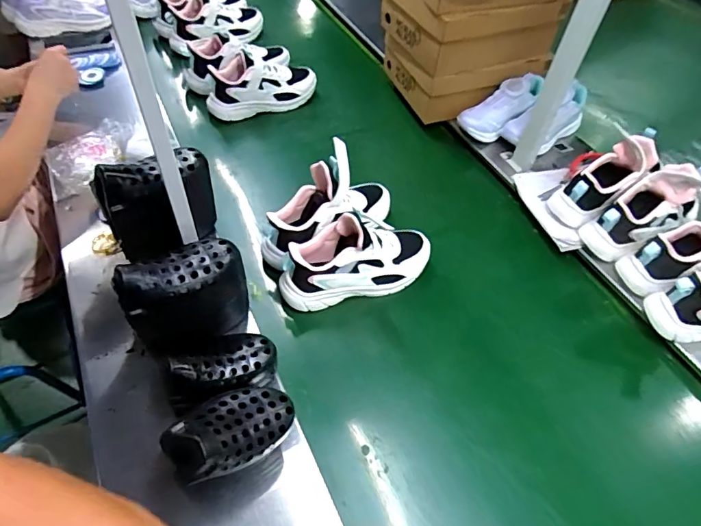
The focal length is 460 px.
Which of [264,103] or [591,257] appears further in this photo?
[264,103]

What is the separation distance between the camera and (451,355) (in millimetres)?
715

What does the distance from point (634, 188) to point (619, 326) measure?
0.764ft

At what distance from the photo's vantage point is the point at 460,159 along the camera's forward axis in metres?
1.00

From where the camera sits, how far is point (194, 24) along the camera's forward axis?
1.14 m

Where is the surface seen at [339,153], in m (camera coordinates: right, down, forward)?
(-0.016, -0.169, 0.716)

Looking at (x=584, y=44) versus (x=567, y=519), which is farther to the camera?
(x=584, y=44)

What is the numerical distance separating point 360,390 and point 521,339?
0.892 feet

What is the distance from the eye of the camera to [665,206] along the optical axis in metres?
0.75

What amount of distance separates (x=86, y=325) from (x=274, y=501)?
0.48 meters

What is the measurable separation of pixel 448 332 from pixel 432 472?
0.22 meters

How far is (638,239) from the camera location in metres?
0.76

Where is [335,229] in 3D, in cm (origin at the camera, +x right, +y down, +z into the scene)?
(-2.3, -5.2, 71.5)

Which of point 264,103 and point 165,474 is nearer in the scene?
point 165,474

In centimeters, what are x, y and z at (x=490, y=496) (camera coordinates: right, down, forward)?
(17.7, 29.4, 58.3)

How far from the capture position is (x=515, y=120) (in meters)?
0.96

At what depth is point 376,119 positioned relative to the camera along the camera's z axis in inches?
40.69

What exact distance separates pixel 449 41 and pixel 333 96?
319 mm

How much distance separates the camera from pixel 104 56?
109.5 centimetres

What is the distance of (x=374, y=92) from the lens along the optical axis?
109.9cm

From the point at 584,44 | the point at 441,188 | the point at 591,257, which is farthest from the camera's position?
the point at 441,188

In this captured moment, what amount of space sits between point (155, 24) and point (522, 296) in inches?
44.66

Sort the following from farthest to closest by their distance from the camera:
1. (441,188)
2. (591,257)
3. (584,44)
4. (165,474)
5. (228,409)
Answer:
(441,188)
(591,257)
(584,44)
(165,474)
(228,409)
